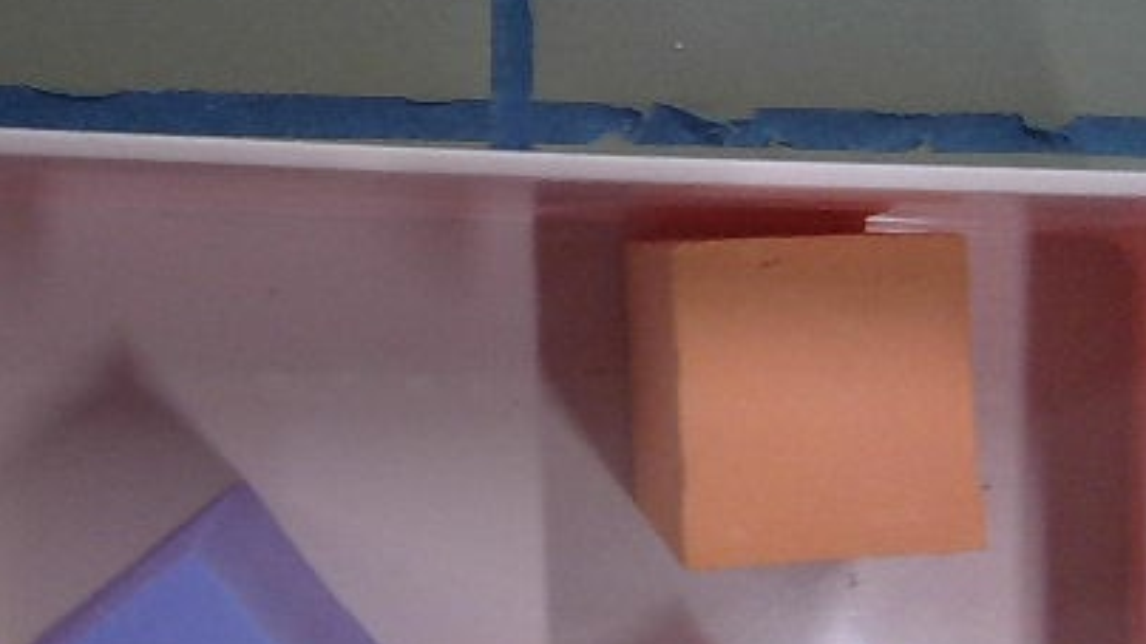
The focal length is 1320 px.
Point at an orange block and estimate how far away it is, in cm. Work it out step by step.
Pixel: (809, 401)
Edge pixels: (794, 234), (812, 563)
Apparent size = √((812 − 794)² + (563 − 234)²) = 329 px
Real size ≈ 6.1 cm
Distance = focal length × real size ÷ apparent size = 1320 × 6.1 ÷ 329 = 24.5 cm
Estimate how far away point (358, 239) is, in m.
0.305
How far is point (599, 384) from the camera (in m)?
0.310
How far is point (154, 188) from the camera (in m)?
0.296
